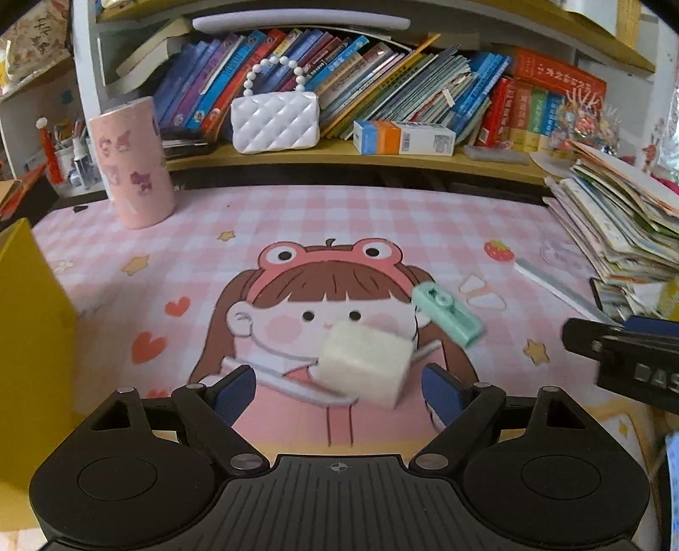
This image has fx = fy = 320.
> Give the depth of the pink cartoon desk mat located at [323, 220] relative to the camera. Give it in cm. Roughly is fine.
36
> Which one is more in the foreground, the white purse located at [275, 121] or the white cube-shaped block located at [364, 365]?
white cube-shaped block
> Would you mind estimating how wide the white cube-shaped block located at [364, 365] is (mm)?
53
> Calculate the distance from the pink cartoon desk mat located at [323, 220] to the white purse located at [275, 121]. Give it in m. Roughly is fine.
0.18
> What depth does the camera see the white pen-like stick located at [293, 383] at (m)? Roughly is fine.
0.21
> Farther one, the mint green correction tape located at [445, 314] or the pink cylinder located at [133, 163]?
pink cylinder
